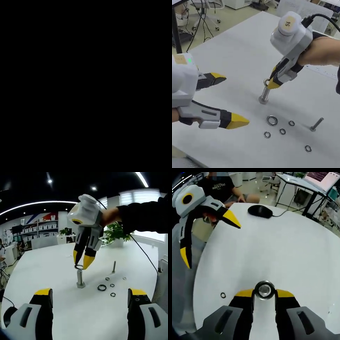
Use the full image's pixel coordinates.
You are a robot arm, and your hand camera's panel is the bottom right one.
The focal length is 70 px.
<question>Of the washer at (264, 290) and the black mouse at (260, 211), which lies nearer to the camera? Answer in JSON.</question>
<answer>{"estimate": "washer"}</answer>
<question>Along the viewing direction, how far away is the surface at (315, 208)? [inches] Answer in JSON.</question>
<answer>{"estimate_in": 42.6}</answer>
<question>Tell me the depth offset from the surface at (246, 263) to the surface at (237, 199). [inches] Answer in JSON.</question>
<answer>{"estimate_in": 19.3}</answer>
